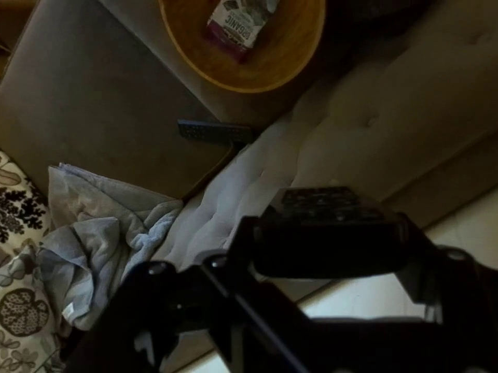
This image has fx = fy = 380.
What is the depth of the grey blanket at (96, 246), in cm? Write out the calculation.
Real size ≈ 36.4 cm
Endpoints: (72, 325), (117, 181)
Size in pixels = √((117 − 72)² + (325 − 181)²) = 151 px
Depth = focal length × real size / size in pixels = 380 × 36.4 / 151 = 91.6 cm
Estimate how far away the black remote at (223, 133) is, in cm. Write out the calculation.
Real size ≈ 17.8 cm
Endpoints: (179, 129), (253, 136)
Size in pixels = √((253 − 179)² + (136 − 129)²) = 74 px
Depth = focal length × real size / size in pixels = 380 × 17.8 / 74 = 91.4 cm
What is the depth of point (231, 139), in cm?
88.6
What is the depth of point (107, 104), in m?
0.93
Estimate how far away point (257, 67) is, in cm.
72.3
